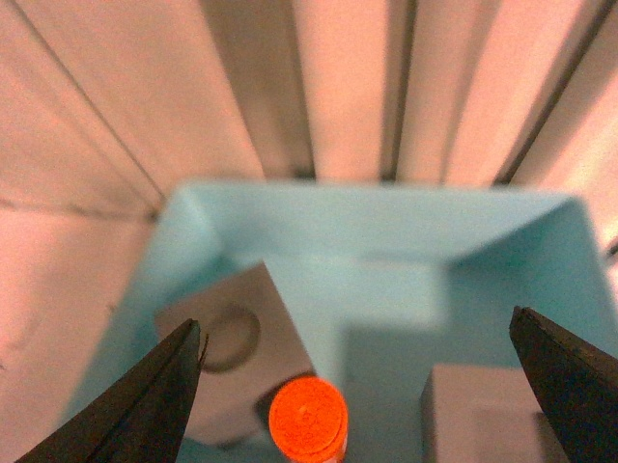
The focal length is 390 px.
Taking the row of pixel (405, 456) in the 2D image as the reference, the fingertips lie above it.
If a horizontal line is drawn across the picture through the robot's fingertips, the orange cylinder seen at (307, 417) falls below it.
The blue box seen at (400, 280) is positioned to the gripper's right.
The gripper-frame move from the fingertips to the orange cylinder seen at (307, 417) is 0.9 centimeters left, 13.2 centimeters down and 6.3 centimeters forward.
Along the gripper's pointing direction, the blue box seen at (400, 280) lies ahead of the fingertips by 21.6 centimeters.
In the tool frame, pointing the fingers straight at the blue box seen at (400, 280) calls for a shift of 7.6 centimeters right and 14.7 centimeters down.
